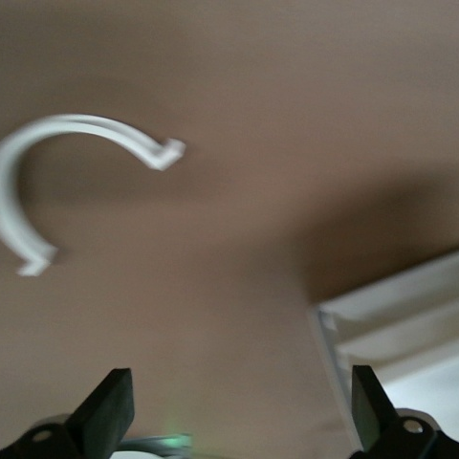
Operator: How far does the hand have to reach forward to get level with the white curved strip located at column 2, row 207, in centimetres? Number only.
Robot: 16.5
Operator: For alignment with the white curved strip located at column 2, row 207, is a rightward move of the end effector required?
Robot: No.
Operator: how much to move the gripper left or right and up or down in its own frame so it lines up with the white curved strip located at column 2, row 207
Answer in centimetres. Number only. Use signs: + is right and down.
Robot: (-22.3, -7.1)
